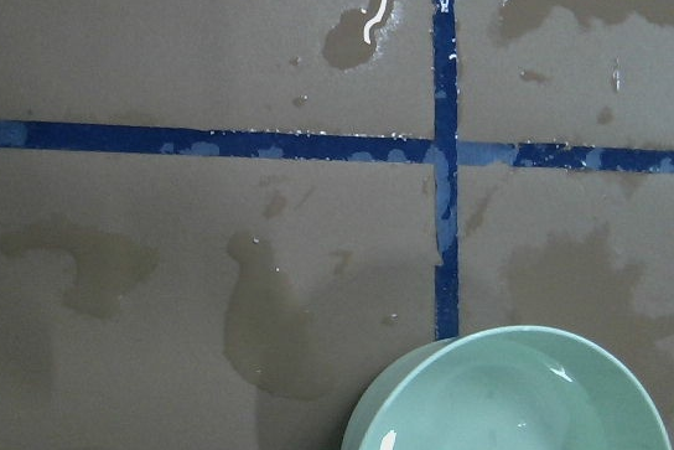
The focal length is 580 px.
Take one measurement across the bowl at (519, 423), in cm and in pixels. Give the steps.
Actual size ≈ 10.8 cm
Edges: (348, 423), (662, 423)
Size in pixels = 662 - 348 = 314 px
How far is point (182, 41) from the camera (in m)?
0.215
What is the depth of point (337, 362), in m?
0.222
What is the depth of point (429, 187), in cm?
23.1
